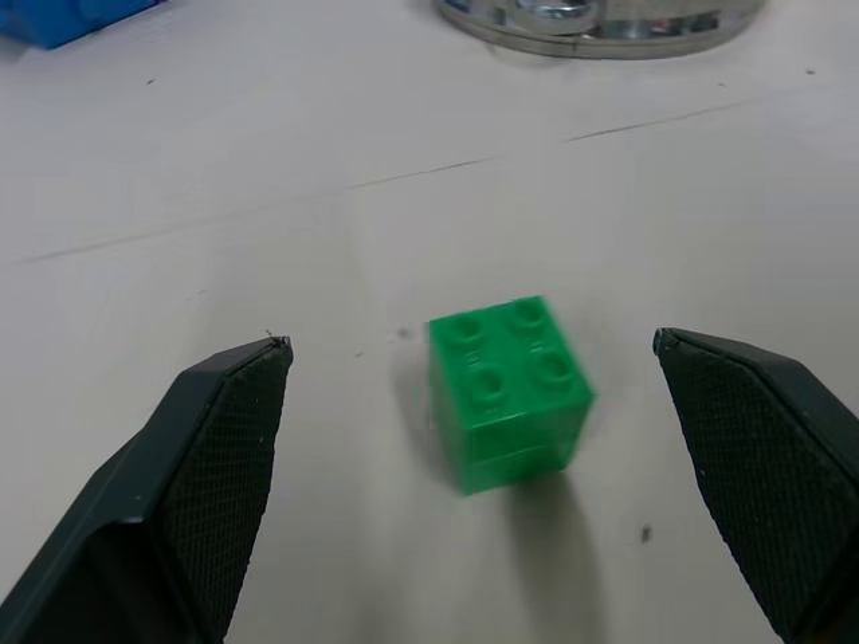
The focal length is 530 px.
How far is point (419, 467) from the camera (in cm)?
14.3
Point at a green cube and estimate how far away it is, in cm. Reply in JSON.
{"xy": [508, 393], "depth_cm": 11.8}
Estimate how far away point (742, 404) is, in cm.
7.5
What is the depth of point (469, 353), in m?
0.126
